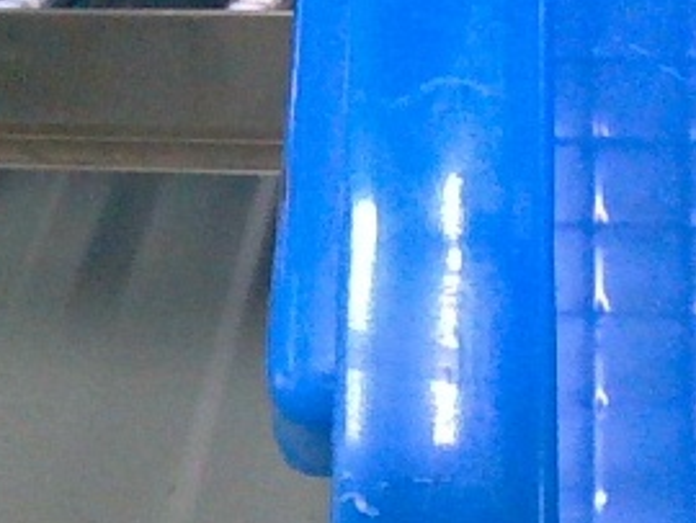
(1) Guess how far pixel 32,140 is from the lens. Measure in centimetres.
Solution: 66.7cm, roughly.
(2) how far away is pixel 653,161 from the camera in this shot
Measure in centimetres.
Solution: Close to 25.0cm.
(3) Depth reading at pixel 380,390 in centimetres?
Solution: About 7.1cm from the camera.
(4) distance camera pixel 385,418
Measure in centimetres.
Solution: Close to 7.0cm.
(5) If I'm looking through this camera, how far away is pixel 465,470 in centimetres?
Solution: Pixel 465,470 sits about 6.8cm away.
(6) Camera-to-pixel 114,96 range in centimetres?
Solution: It's about 64.5cm away.
